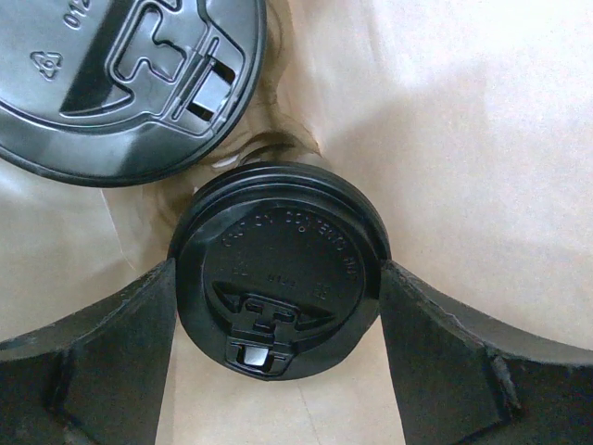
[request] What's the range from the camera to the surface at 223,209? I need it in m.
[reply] Maybe 0.134 m.
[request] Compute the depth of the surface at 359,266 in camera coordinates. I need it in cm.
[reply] 14.6 cm, roughly.
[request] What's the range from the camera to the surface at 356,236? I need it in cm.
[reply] It's about 14.1 cm away.
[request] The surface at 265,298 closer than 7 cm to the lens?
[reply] nope
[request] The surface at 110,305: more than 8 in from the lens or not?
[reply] nope
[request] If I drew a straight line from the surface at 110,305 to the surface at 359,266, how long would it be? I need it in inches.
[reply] Straight line: 3.3 in.
